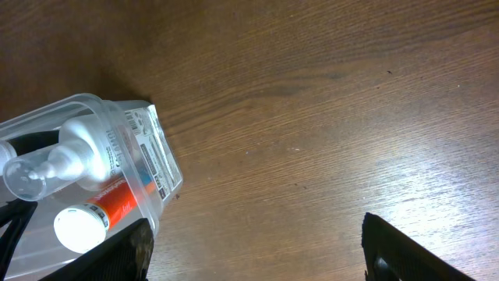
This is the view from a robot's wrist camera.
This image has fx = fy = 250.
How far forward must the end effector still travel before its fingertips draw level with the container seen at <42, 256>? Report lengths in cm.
around 18.7 centimeters
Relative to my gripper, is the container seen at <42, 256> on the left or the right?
left
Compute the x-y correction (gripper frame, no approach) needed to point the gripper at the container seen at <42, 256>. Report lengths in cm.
29.9 centimeters to the left, 23.5 centimeters down
